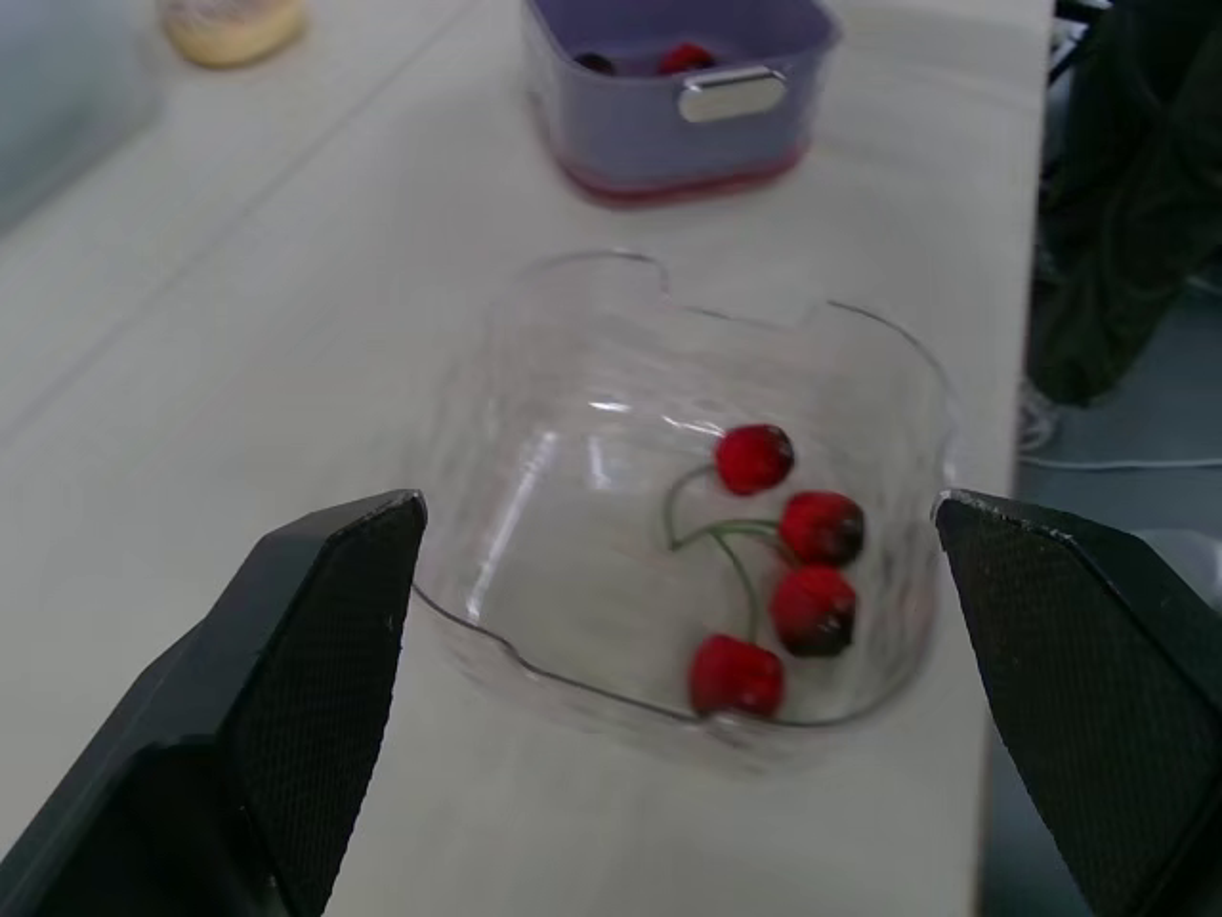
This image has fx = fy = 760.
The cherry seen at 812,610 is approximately 2.6 cm in width.
